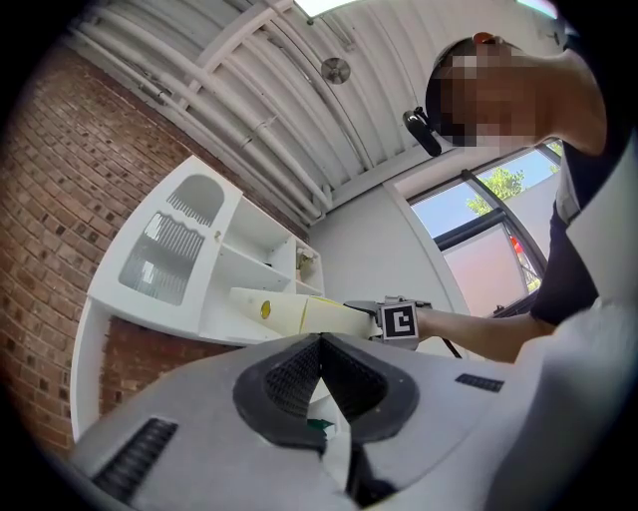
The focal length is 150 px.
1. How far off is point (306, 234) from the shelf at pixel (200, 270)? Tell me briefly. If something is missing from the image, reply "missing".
Somewhere around 1.59 metres.
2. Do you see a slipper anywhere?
no
